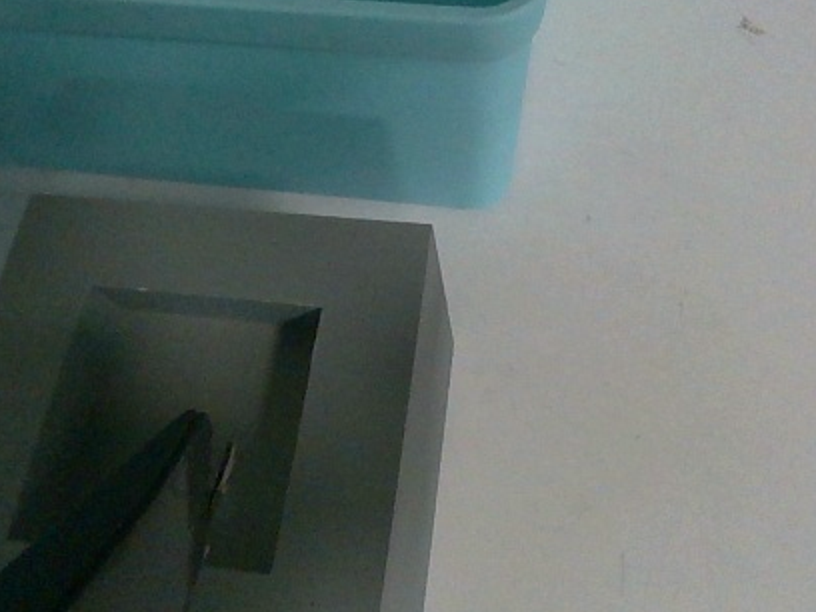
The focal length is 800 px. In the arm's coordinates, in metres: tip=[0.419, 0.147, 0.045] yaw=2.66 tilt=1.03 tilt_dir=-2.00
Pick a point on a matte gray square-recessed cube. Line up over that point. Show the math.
Matte gray square-recessed cube: at (367, 393)
Where the gripper would land: (500, 556)
Gap right in the image ≈ -0.024 m
Gap up in the image ≈ 0.019 m
Image right, in the arm's axes = (cos(yaw), sin(yaw)) = (cos(2.66), sin(2.66)) = (-0.886, 0.463)
Image up, in the arm's axes = (-sin(yaw), cos(yaw)) = (-0.463, -0.886)
Move = gap right · image right + gap up · image up = -0.024 · (-0.886, 0.463) + 0.019 · (-0.463, -0.886) = (0.012, -0.028) m
Target = tip + move = (0.419, 0.147) + (0.012, -0.028) = (0.431, 0.119) m
Distance to move = √(0.012² + (-0.028)²) = 0.030 m
Lined up to begin with (within 0.02 m)? 0.030 ≥ 0.02, so no
